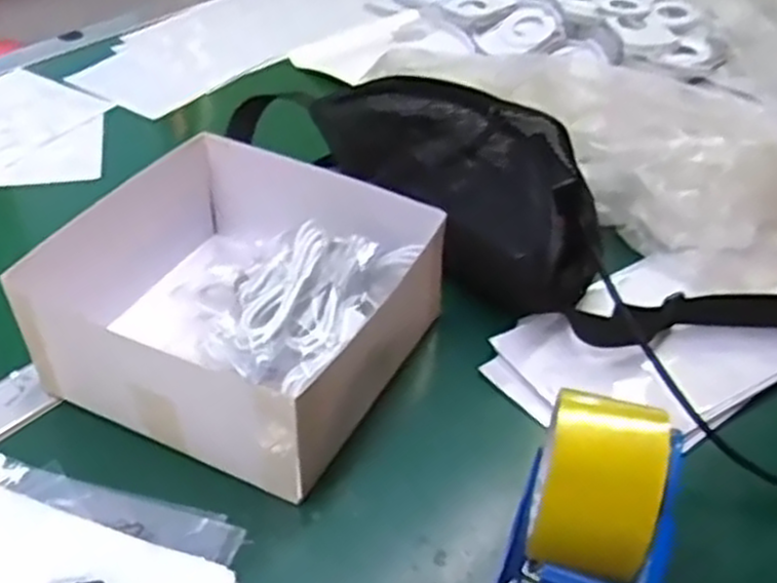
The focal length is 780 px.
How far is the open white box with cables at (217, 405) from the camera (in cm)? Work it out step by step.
Edge pixels: (56, 231), (391, 380)
Physical size: about 24.6 cm
Apparent size = sqrt((391 - 56)^2 + (380 - 231)^2) = 367 px
Distance from the camera = focal length * physical size / apparent size = 780 * 24.6 / 367 = 52.3 cm
